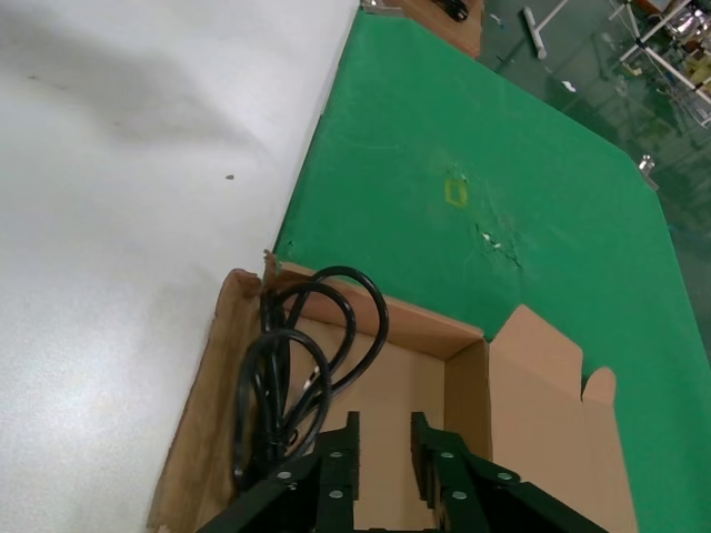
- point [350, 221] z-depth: 416 millimeters
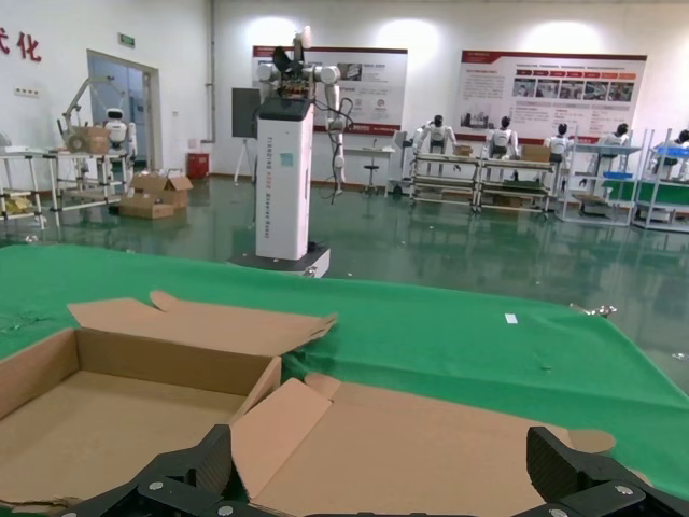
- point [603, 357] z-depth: 592 millimeters
